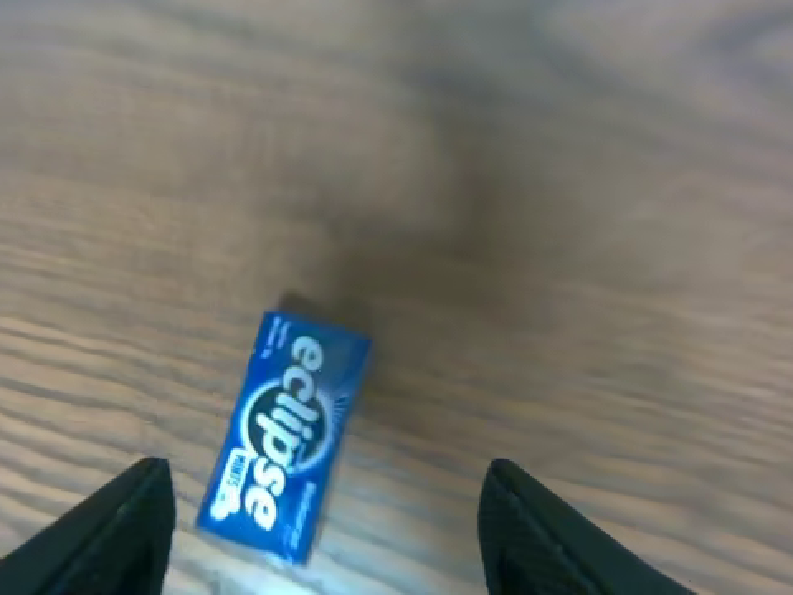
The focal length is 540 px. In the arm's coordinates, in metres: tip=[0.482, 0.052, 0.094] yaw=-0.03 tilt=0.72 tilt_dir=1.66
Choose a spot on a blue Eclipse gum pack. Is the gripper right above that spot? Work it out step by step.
Blue Eclipse gum pack: pixel (261, 504)
Spot straight below the gripper: (348, 463)
Offset right in the image ≈ -0.027 m
Offset up in the image ≈ -0.013 m
Image right, in the arm's axes = (cos(yaw), sin(yaw)) = (cos(-0.03), sin(-0.03)) = (1.000, -0.030)
Image up, in the arm's axes = (-sin(yaw), cos(yaw)) = (0.030, 1.000)
Move = offset right · image right + offset up · image up = -0.027 · (1.000, -0.030) + (-0.013) · (0.030, 1.000) = (-0.027, -0.012) m
Target = tip + move = (0.482, 0.052) + (-0.027, -0.012) = (0.455, 0.040) m
Length of the move = √((-0.027)² + (-0.012)²) = 0.030 m
Lined up (within 0.02 m)? 0.030 ≥ 0.02, so no
